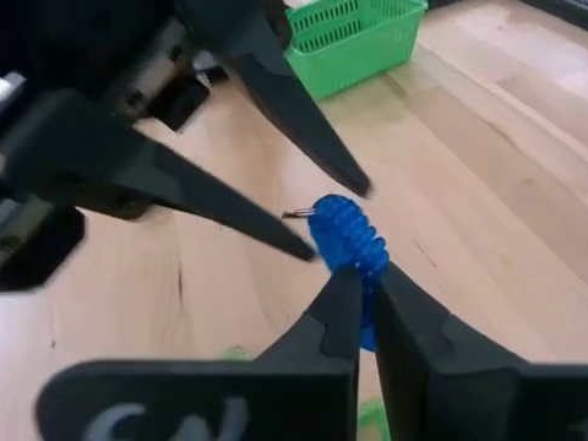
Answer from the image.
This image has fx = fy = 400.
the spot at pixel (120, 142) camera distance: 11.4 cm
sensor-to-spot at pixel (546, 245) distance: 25.2 cm
the spot at pixel (459, 34) distance from lens: 45.7 cm
proximity winner the spot at pixel (555, 299) vs the spot at pixel (577, 43): the spot at pixel (555, 299)
the spot at pixel (409, 292) depth value: 8.3 cm
dist the spot at pixel (459, 34) to the spot at pixel (546, 245): 31.7 cm
